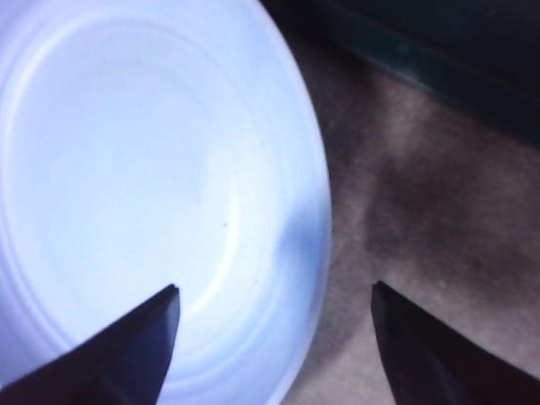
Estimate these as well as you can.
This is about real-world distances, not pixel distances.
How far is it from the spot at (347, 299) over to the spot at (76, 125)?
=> 13.0cm
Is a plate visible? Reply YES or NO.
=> YES
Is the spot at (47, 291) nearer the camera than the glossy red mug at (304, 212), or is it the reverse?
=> no glossy red mug visible
